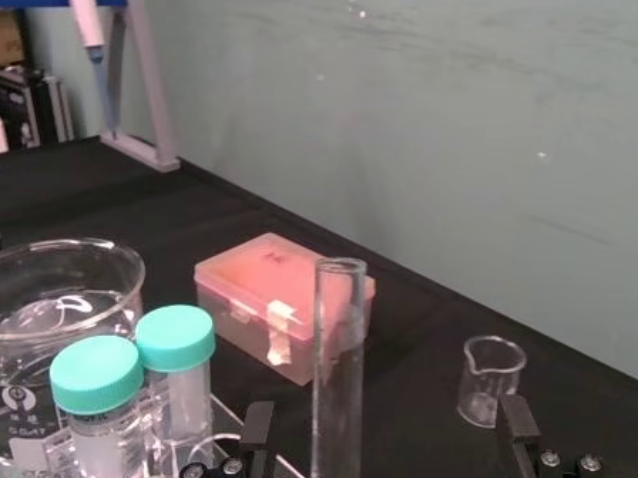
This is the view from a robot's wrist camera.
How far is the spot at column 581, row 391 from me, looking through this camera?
That's 0.406 m.
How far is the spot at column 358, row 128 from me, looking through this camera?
That's 0.930 m.
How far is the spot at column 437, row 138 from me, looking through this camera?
That's 0.821 m.
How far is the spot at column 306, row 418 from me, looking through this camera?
That's 0.382 m.
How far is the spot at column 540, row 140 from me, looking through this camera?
That's 0.704 m.
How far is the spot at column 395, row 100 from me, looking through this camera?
That's 0.856 m.
